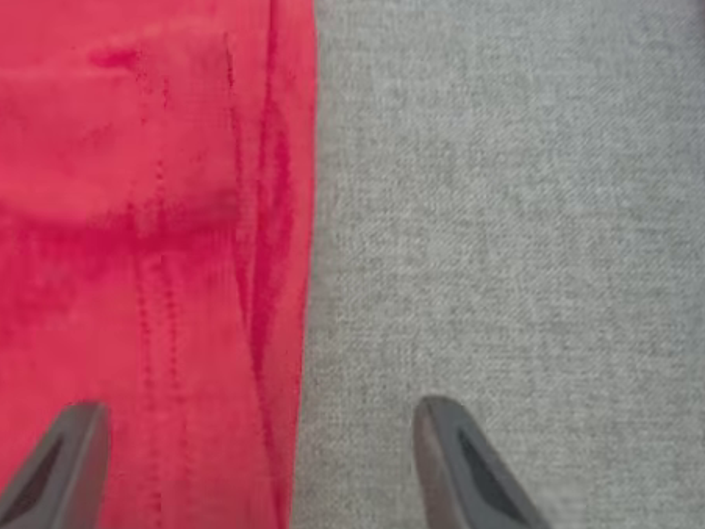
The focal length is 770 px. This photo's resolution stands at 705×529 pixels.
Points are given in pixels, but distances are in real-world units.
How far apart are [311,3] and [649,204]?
0.084 meters

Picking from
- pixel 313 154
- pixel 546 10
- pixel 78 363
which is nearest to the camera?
pixel 78 363

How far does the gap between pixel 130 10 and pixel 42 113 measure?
40mm

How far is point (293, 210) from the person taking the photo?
0.498 feet

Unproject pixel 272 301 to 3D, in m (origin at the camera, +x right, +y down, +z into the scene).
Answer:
(-0.015, 0.007, 0.142)

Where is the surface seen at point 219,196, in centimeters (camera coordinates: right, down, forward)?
(-2.4, -1.2, 14.0)

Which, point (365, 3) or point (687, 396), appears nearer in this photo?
point (687, 396)

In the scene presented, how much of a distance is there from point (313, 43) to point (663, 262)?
0.086 meters

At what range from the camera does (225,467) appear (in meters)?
0.127

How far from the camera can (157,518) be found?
12.5 cm

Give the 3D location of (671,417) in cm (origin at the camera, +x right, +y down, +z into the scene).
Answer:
(6.1, 2.9, 14.9)

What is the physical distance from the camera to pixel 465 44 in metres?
0.184

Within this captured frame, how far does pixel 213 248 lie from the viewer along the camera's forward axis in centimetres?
14.0

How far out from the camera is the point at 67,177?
14.1cm

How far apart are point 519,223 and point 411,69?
42 mm

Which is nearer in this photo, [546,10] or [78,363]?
[78,363]

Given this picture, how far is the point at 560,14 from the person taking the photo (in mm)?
192

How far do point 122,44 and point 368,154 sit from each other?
0.172ft

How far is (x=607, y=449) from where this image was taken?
0.472 ft

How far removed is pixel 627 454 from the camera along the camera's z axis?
0.144 metres

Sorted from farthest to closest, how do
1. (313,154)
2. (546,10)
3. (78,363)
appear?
(546,10)
(313,154)
(78,363)
